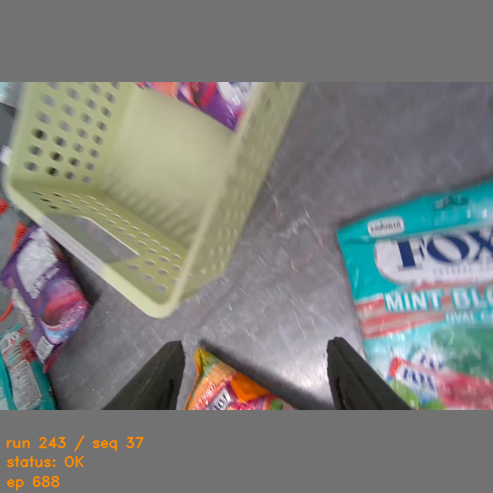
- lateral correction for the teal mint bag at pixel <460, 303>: right 0.127 m
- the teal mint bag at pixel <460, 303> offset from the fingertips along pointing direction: 0.038 m
